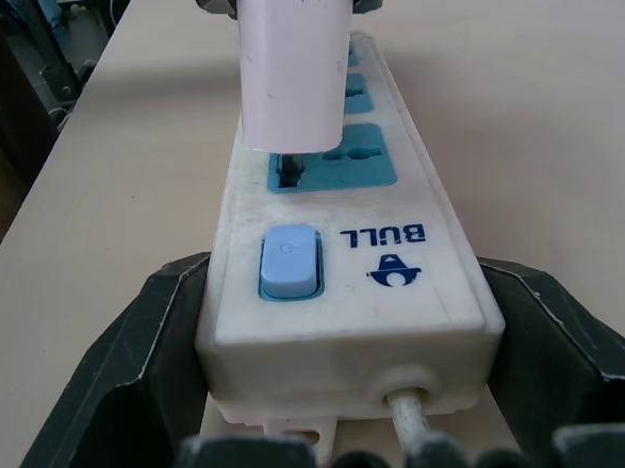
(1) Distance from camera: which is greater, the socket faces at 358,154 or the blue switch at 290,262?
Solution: socket faces
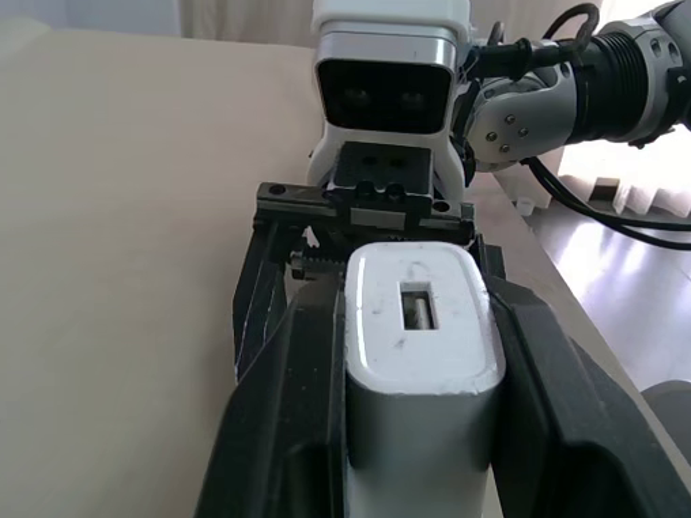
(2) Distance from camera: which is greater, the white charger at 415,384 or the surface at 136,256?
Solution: surface at 136,256
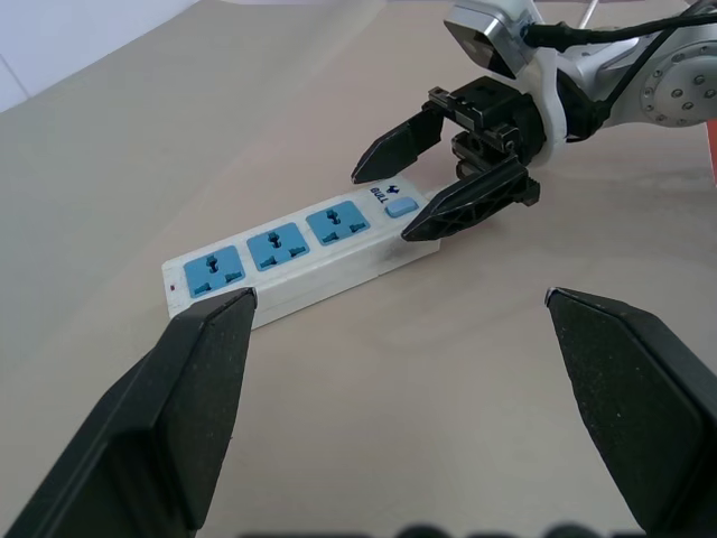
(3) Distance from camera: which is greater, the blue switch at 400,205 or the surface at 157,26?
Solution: surface at 157,26
